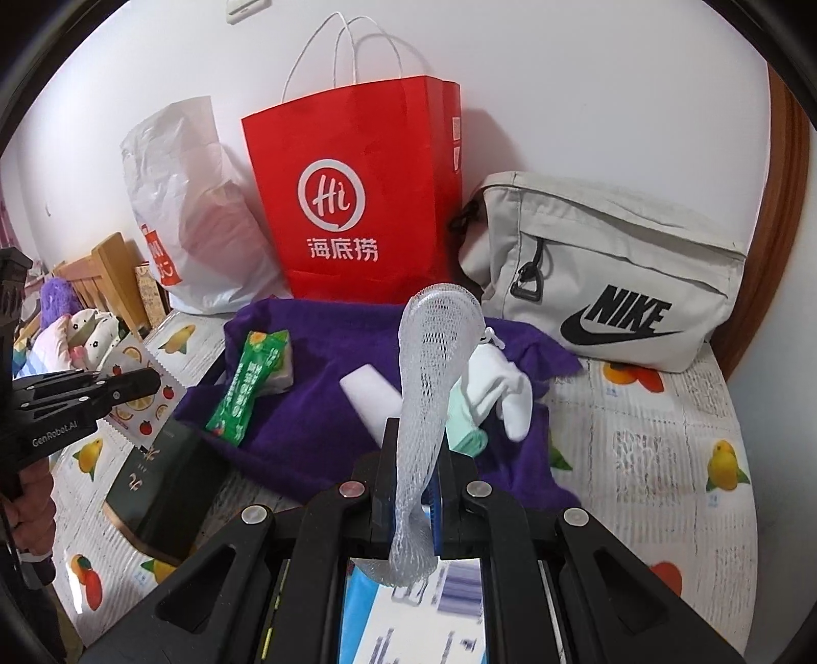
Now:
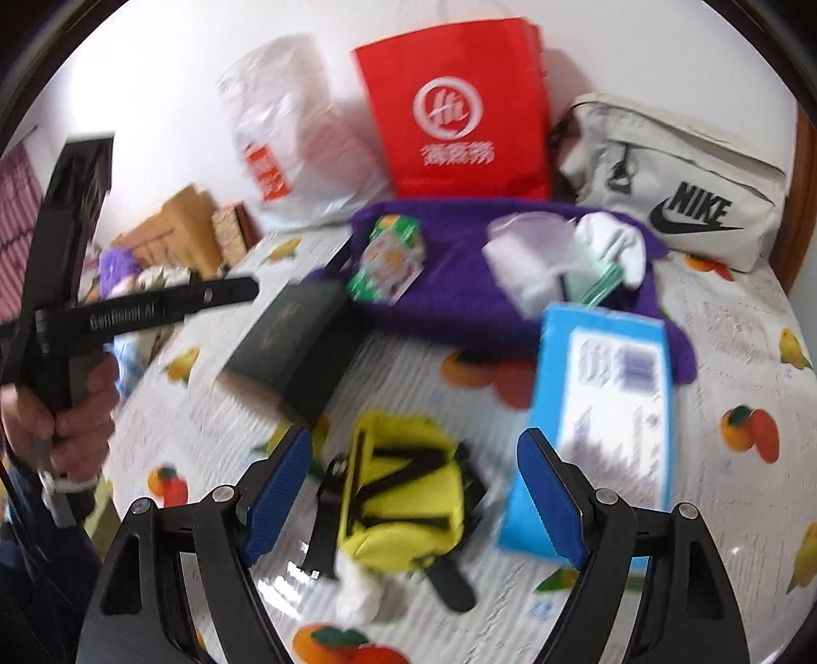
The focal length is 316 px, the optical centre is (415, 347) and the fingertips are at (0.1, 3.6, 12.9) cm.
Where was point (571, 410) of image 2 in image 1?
[373, 628]
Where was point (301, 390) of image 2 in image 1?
[165, 531]
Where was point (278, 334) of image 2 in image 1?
[142, 480]
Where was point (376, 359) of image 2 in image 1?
[235, 501]
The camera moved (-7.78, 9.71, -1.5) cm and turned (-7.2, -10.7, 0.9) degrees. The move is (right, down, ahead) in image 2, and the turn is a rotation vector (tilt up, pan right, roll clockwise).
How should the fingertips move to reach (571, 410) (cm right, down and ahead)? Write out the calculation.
Same point in image 1: (373, 628)
Lens distortion: too large to triangulate
Depth ≈ 14.8 cm
Right of the camera ≈ 8.2 cm
Down from the camera ≈ 3.3 cm
Offset = (right, down, depth) − fingertips = (8.2, 3.3, 14.8) − (0.1, 3.6, 12.9) = (8.1, -0.3, 1.9) cm
Between the fingers? no
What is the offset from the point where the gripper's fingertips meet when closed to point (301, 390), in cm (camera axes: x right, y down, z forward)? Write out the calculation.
Same point in image 1: (165, 531)
Lens distortion: too large to triangulate
Depth ≈ 22.1 cm
Right of the camera ≈ -8.4 cm
Down from the camera ≈ 3.2 cm
Offset = (right, down, depth) − fingertips = (-8.4, 3.2, 22.1) − (0.1, 3.6, 12.9) = (-8.5, -0.4, 9.2) cm
Between the fingers? no
